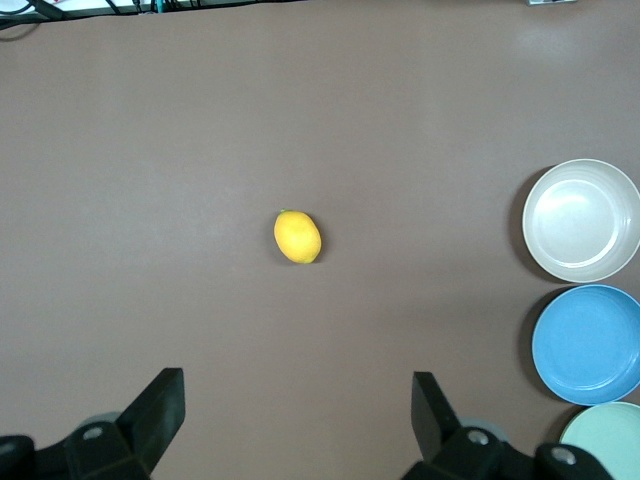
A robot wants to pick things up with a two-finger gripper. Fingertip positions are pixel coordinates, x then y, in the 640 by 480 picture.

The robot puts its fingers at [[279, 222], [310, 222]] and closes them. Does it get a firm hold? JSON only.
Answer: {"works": false, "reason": "too_narrow"}

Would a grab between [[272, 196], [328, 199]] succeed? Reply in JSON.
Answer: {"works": false, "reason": "misses"}

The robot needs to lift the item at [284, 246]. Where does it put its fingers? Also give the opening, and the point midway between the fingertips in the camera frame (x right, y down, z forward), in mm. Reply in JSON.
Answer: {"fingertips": [[293, 265], [302, 208]], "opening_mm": 90, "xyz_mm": [-39, -11, 598]}

